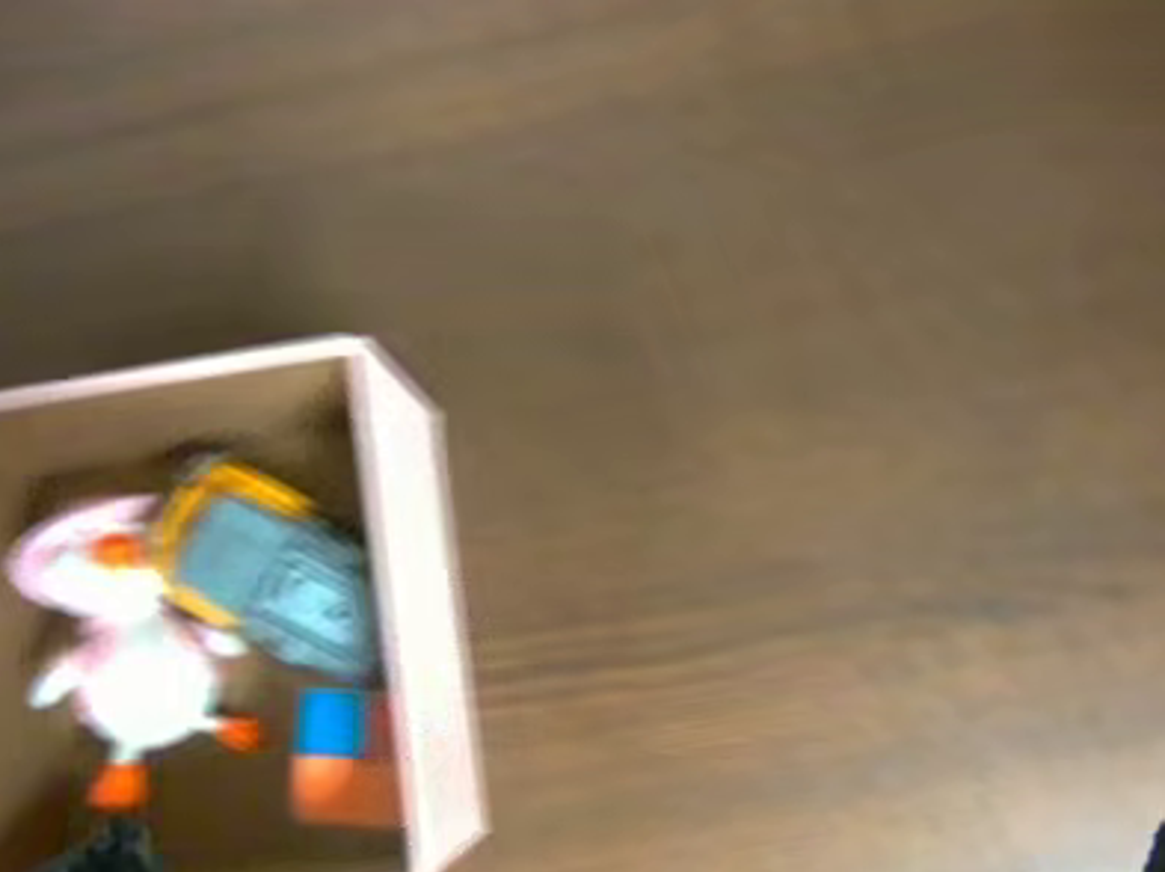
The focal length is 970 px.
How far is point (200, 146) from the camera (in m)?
0.462
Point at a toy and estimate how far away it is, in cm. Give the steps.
Pixel: (140, 677)
Edges: (59, 518), (171, 744)
Size in pixels = √((171 - 59)² + (744 - 518)²) = 252 px
Real size ≈ 10.0 cm
Depth = focal length · real size / size in pixels = 970 · 10.0 / 252 = 38.5 cm
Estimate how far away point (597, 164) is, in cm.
45.1
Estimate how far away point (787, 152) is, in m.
0.448
